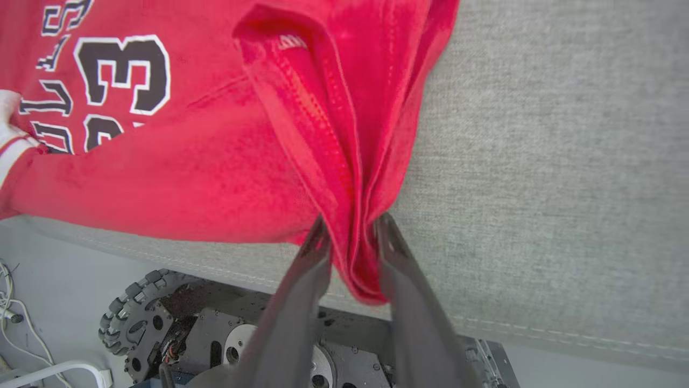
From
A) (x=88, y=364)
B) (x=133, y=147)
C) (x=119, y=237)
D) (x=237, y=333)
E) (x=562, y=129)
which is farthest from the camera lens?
(x=88, y=364)

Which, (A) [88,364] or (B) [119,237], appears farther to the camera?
(A) [88,364]

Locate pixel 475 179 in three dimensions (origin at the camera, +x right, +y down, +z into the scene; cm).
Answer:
(5.2, -0.5, 10.4)

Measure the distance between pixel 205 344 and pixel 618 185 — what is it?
0.526m

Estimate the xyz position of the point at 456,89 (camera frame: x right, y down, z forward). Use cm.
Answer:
(4.4, -4.0, 10.2)

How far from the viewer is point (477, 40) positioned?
0.098 m

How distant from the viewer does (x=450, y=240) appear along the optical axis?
4.34 inches

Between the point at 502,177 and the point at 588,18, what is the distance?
0.201ft

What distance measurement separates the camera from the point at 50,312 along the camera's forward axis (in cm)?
73.6

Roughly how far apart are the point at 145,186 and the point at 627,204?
0.744 ft

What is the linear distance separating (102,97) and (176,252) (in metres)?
0.112

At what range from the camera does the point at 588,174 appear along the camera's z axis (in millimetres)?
91

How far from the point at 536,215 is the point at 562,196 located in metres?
0.011

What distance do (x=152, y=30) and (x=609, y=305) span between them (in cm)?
25.0

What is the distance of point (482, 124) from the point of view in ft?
0.331

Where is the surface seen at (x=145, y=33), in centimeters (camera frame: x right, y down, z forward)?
(-11.2, -9.0, 14.5)

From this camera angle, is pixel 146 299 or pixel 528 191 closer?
pixel 528 191

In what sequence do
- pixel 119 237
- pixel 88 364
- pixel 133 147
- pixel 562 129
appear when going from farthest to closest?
pixel 88 364 > pixel 119 237 > pixel 133 147 > pixel 562 129

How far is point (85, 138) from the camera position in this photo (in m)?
0.174

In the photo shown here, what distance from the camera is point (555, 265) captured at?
0.099 metres

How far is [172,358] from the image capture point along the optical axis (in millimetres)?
442

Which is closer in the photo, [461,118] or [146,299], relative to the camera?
[461,118]

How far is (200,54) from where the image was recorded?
0.133 metres
